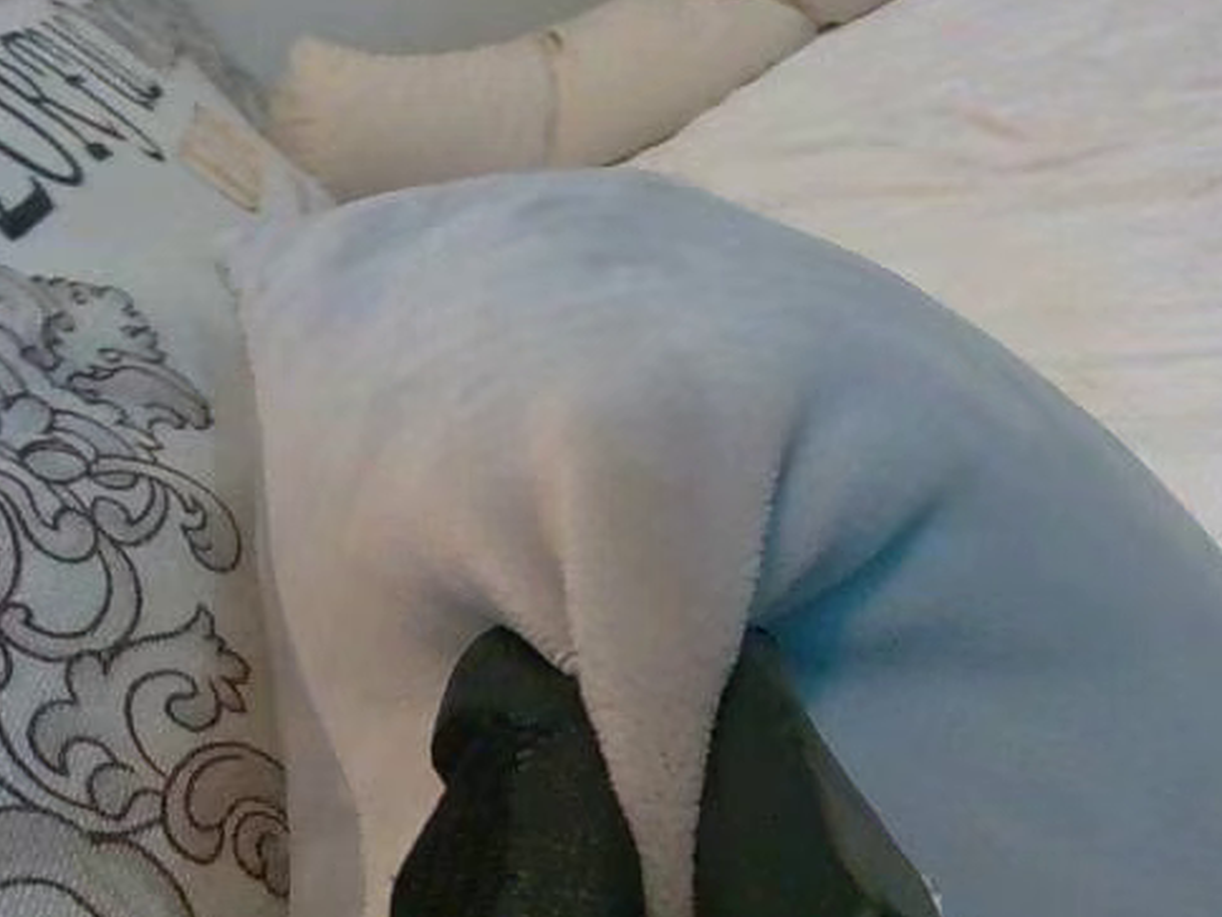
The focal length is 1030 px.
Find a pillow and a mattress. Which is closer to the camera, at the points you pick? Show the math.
Pillow: pixel (372, 122), depth: about 88.5 cm
Mattress: pixel (1102, 167), depth: about 60.6 cm
Depths: 60.6 < 88.5
Closer: mattress
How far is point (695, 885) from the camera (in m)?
0.064
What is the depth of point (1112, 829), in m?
0.109
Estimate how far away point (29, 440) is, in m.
0.216
